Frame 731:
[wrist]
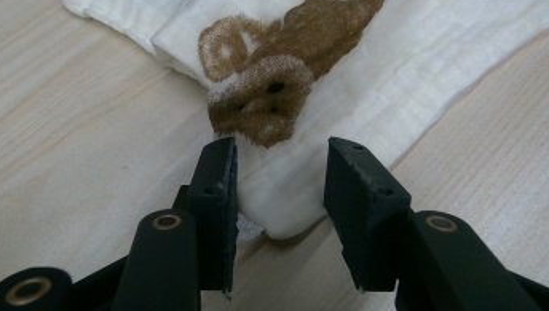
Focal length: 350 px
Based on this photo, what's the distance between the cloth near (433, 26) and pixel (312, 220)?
88 mm
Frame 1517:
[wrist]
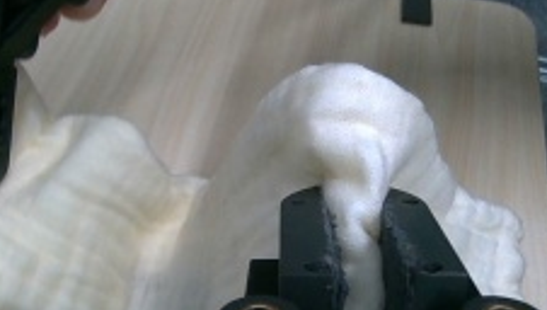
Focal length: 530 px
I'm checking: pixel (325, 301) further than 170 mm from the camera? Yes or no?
no
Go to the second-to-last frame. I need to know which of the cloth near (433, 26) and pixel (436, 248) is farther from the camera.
the cloth near (433, 26)
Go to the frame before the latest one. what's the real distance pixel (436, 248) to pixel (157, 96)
103 mm
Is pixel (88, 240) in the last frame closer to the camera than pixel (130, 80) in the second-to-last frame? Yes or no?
no
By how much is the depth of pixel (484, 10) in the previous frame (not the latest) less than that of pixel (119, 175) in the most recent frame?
42 mm
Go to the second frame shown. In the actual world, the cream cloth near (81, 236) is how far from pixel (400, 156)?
107 mm
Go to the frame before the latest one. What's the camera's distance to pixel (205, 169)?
80 mm
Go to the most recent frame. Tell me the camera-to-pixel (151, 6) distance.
372 mm
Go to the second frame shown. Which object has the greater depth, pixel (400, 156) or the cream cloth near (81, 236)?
the cream cloth near (81, 236)
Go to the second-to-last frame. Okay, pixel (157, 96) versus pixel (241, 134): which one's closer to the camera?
pixel (241, 134)
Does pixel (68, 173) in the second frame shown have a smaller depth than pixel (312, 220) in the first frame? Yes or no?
no
